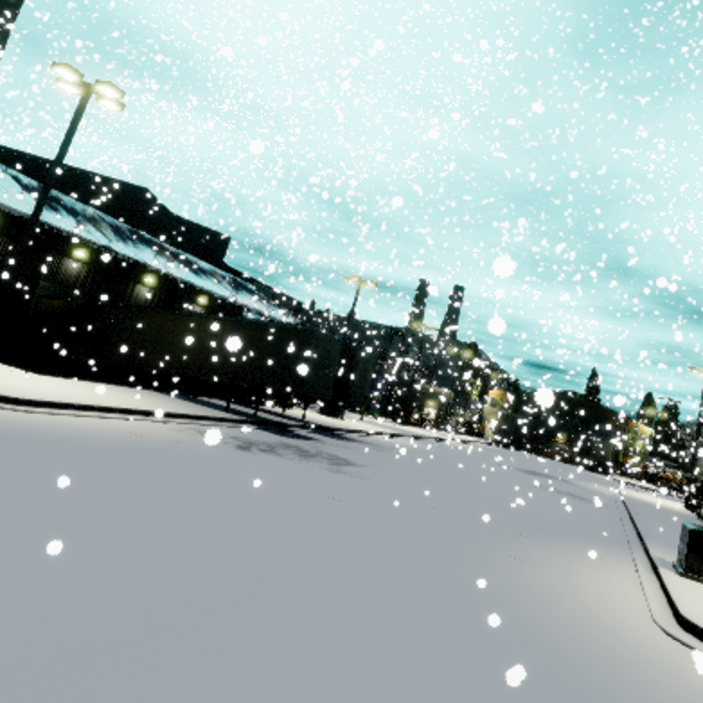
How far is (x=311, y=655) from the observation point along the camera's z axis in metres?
5.92

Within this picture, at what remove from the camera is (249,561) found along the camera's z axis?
8.22 meters

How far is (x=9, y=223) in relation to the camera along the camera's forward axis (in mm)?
29034

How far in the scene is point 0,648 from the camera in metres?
5.04

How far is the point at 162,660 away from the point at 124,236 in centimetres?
2899

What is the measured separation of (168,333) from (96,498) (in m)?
18.7

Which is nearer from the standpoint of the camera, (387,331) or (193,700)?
(193,700)

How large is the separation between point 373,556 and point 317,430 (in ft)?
67.6

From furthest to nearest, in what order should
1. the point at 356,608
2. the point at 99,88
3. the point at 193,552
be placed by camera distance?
the point at 99,88 → the point at 193,552 → the point at 356,608

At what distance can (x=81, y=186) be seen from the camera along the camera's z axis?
31.5 m

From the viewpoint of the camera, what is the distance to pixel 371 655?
618cm

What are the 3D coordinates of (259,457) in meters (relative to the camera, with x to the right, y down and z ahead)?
(-2.42, 2.88, 17.43)

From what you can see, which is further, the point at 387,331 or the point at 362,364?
the point at 387,331

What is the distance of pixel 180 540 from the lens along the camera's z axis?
850 centimetres

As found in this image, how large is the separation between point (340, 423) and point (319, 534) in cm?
2713

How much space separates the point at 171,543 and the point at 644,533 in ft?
53.9

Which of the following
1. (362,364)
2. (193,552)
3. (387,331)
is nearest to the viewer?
(193,552)

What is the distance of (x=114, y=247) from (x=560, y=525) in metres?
21.9

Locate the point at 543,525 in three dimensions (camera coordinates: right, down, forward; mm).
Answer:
(5864, 5138, 17276)

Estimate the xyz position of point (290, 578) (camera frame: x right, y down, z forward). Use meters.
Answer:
(-0.69, 2.82, 7.94)

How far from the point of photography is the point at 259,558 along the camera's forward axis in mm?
8465

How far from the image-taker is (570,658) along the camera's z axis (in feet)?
23.6

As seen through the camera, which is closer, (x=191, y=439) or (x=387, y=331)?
(x=191, y=439)
